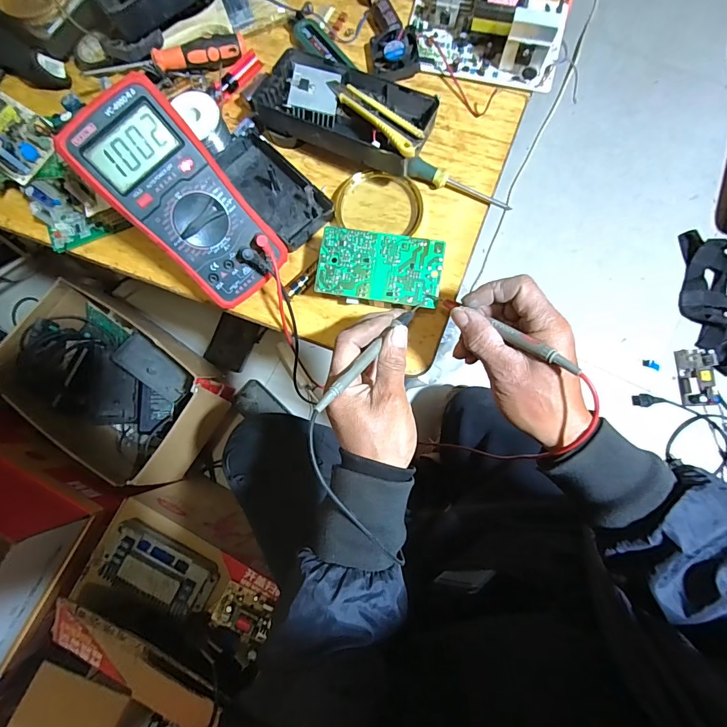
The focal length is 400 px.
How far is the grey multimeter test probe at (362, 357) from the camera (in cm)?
33.4
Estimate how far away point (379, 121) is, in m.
0.379
